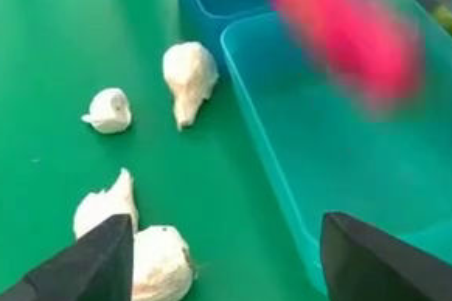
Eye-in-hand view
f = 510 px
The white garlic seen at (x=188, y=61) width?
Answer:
3.8 centimeters
